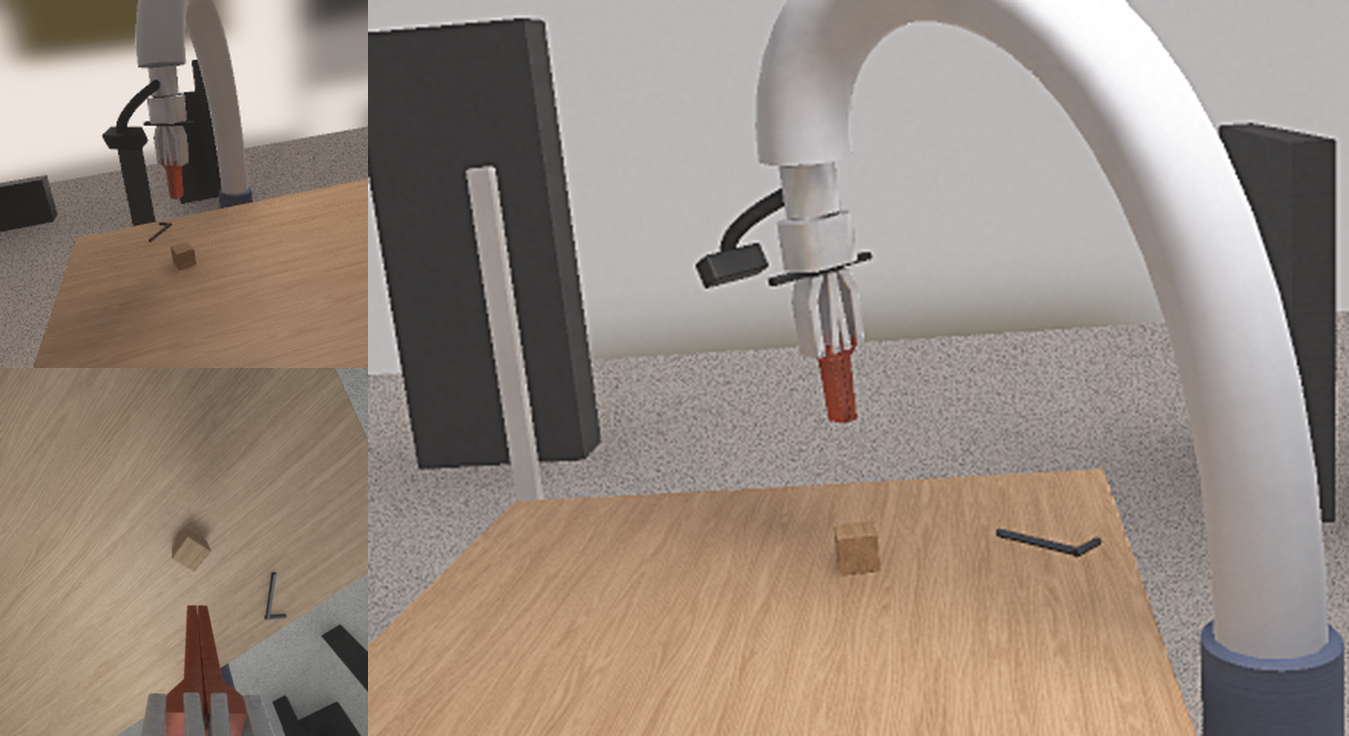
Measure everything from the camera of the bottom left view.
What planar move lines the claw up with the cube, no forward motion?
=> 0.3 centimetres to the left, 0.9 centimetres up
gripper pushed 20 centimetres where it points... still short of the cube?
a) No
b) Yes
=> a
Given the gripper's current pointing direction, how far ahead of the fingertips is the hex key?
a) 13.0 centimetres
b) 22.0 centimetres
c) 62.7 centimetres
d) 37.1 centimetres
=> a
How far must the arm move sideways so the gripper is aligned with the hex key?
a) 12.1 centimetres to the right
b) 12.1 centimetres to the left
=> a
